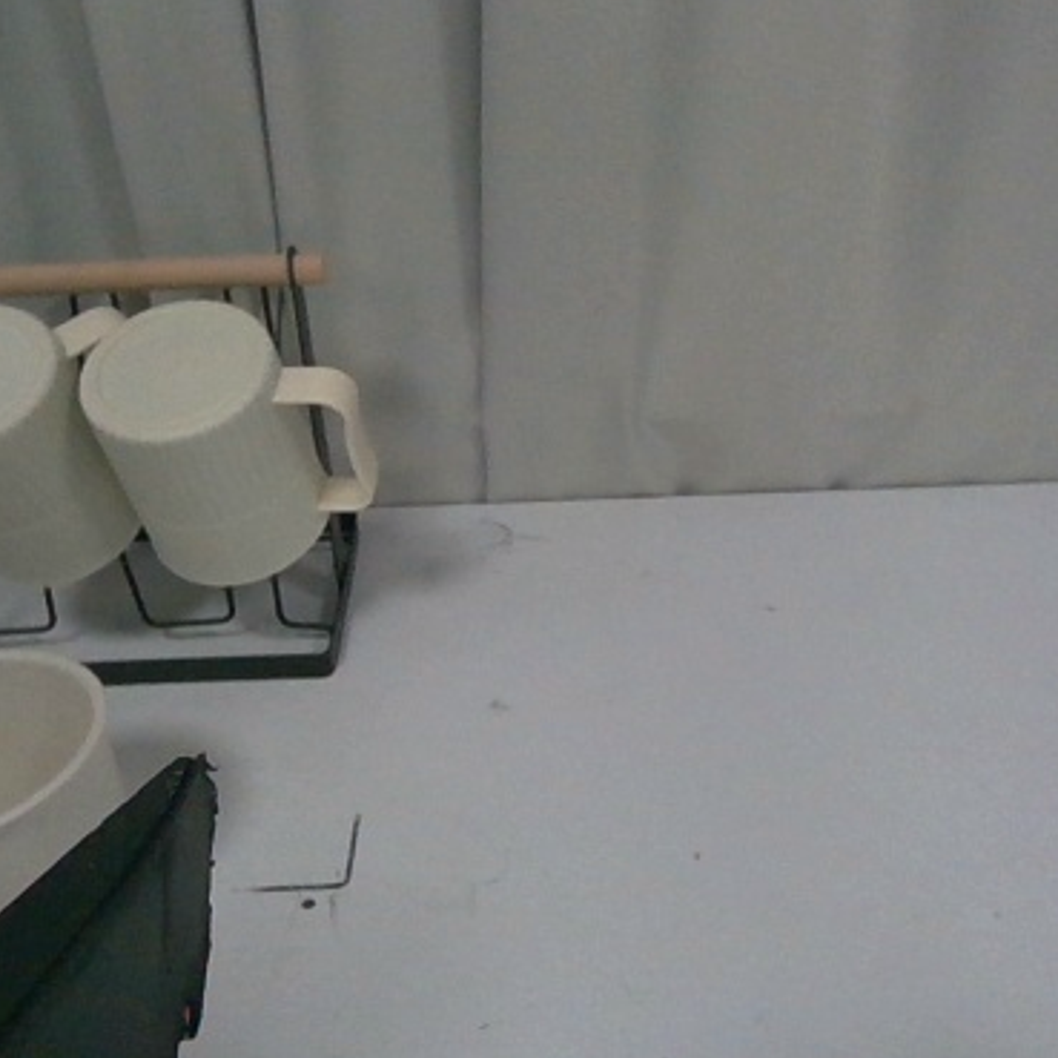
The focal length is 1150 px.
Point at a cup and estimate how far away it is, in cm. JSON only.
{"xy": [190, 399], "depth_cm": 42.5}
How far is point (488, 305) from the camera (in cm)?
56.4
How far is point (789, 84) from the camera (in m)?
0.50
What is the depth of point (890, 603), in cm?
56.2
